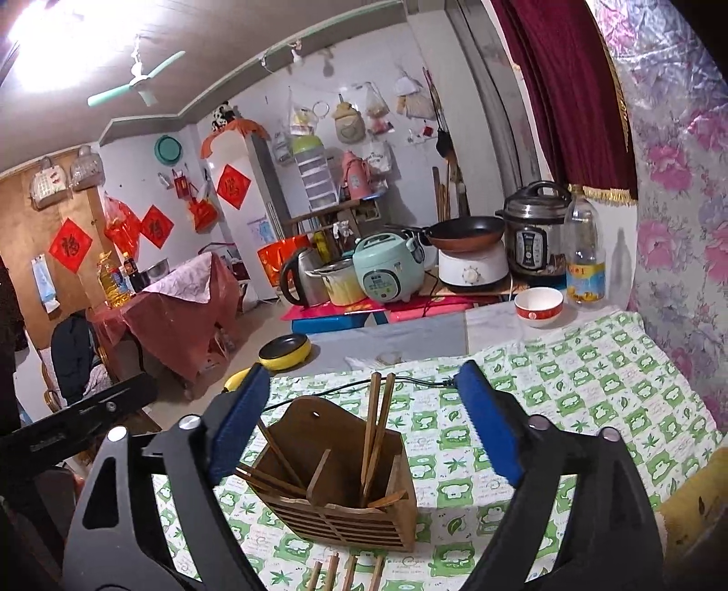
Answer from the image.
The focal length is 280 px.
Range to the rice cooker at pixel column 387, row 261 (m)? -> It's roughly 0.821 metres from the lens.
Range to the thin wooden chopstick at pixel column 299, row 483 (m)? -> It's roughly 0.250 metres from the lens.
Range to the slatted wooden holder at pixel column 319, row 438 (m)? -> It's roughly 0.234 metres from the lens.
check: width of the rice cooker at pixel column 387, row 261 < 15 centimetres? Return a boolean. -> false
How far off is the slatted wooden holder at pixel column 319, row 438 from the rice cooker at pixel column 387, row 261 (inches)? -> About 25.1 inches.
